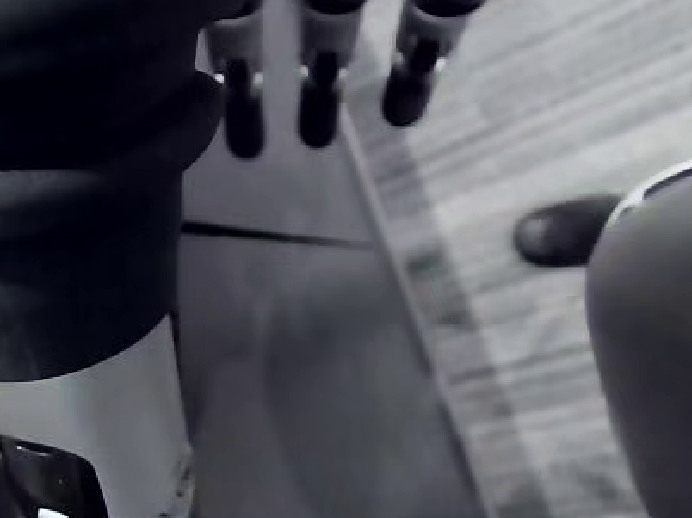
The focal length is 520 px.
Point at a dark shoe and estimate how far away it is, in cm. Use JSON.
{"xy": [553, 236], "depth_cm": 53.5}
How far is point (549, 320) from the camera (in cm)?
53.5
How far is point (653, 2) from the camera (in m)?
0.498
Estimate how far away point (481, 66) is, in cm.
57.4
